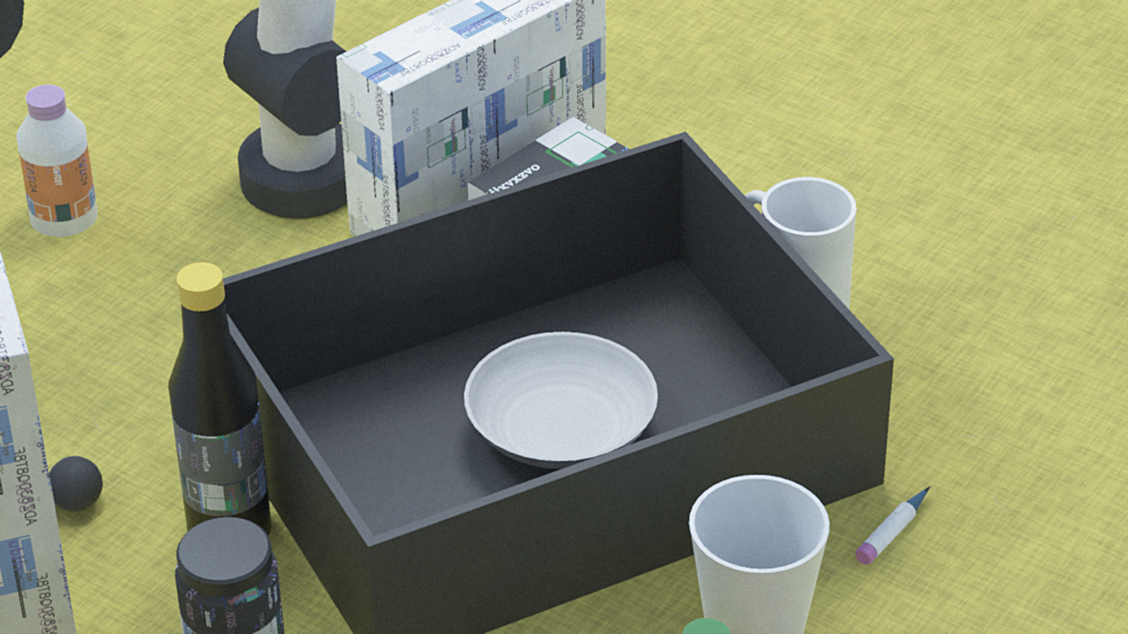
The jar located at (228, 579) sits 1.87 m from the camera.
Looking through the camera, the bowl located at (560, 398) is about 2.17 m away.
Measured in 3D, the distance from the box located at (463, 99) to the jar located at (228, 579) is 0.53 m.
